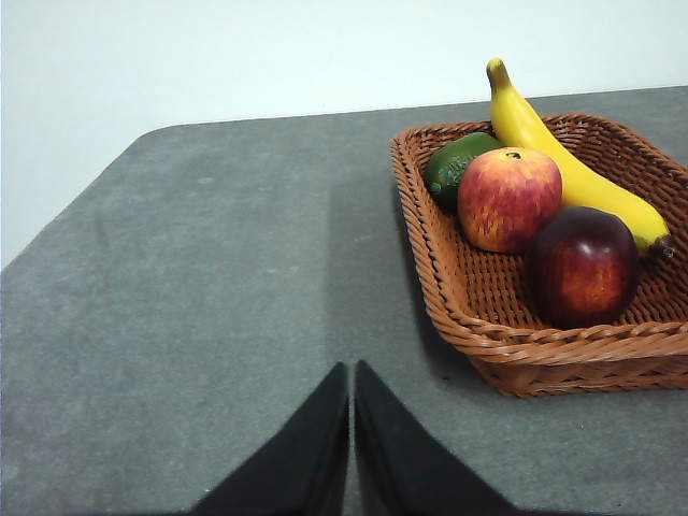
- 3D dist the spot at pixel (544, 74) to the spot at pixel (83, 263): 24.5 inches
- 3D dist the spot at pixel (211, 202) to the spot at pixel (163, 304): 6.3 inches
- 3D dist the spot at pixel (325, 220) to the spot at pixel (256, 140): 10.0 inches
- the spot at pixel (163, 304) z distance from camera: 13.6 inches
- camera range to the spot at pixel (656, 91): 27.2 inches
- shallower of the spot at pixel (544, 74) and the spot at pixel (83, 263): the spot at pixel (83, 263)
